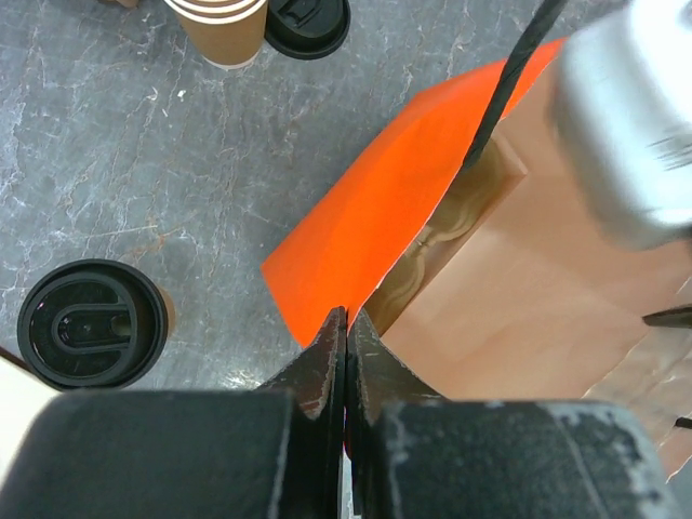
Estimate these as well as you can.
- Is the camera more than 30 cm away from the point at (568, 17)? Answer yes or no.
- Yes.
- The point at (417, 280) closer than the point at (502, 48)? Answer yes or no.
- Yes.
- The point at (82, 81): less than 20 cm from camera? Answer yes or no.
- No.
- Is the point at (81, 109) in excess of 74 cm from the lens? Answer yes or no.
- No.
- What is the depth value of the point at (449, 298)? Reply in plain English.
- Approximately 34.0 cm.
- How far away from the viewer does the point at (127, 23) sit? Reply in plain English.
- Roughly 37.8 cm.
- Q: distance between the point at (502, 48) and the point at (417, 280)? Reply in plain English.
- I get 27.2 cm.
